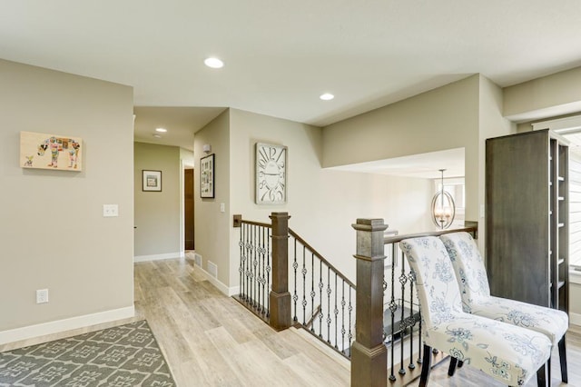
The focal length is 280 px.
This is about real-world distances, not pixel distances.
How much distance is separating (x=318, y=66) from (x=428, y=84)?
1.26 metres

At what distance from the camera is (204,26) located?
1951 millimetres

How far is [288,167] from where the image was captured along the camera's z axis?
13.9 ft

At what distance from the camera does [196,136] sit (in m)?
4.91

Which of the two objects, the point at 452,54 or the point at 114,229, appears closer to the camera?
the point at 452,54

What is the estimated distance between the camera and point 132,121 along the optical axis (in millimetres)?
2996

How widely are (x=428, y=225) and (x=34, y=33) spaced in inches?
278

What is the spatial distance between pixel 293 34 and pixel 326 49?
0.33 m

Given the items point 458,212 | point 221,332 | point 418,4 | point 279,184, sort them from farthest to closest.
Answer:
point 458,212 → point 279,184 → point 221,332 → point 418,4

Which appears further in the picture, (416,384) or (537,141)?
(537,141)

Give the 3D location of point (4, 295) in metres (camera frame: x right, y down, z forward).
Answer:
(-2.47, 0.88, 2.40)

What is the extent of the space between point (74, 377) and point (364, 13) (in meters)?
3.17

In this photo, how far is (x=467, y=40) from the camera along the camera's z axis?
211 cm

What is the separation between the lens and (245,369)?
2053 mm

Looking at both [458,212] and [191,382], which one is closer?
[191,382]

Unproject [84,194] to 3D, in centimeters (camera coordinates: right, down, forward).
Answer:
(-203, 1, 274)

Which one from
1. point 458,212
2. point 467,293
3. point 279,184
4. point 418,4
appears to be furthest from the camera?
point 458,212

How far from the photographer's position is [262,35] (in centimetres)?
205

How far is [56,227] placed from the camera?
2.60 meters

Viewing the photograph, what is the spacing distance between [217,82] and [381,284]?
244 cm

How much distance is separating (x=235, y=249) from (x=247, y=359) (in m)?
1.66

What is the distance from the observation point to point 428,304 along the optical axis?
174 cm

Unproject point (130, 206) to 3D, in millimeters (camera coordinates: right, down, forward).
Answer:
(-1718, 141, 2984)
